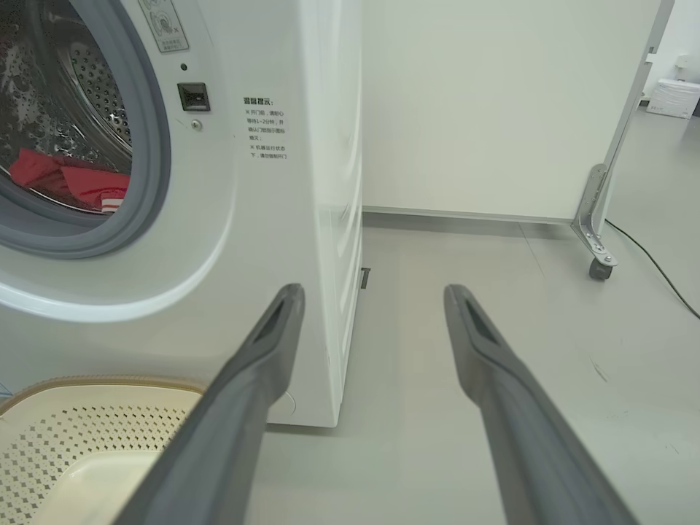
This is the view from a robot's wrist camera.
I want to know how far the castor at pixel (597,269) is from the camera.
about 31.8 in
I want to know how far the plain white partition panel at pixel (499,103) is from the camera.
about 31.6 in
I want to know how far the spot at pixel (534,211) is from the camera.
about 36.1 in
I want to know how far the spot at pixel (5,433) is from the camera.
about 15.6 in
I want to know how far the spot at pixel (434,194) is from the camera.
about 36.5 in
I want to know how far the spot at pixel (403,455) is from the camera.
about 18.9 in
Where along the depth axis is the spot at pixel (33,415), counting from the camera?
about 16.6 in
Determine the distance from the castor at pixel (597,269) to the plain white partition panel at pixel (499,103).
about 17.5 in
